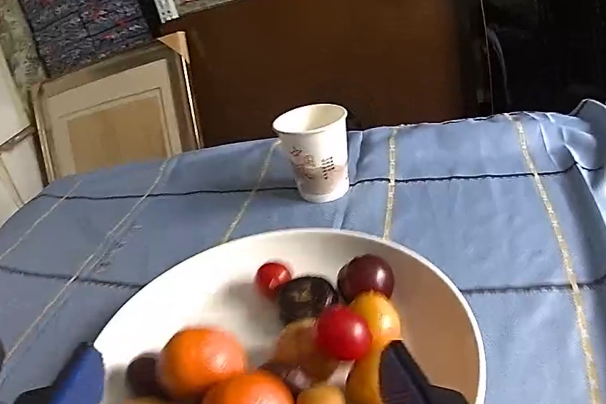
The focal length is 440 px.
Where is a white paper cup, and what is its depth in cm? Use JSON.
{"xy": [316, 161], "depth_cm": 41.9}
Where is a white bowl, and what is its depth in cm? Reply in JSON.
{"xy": [454, 318], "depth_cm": 24.5}
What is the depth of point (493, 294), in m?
0.284
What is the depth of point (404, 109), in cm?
115.6
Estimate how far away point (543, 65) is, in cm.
87.0
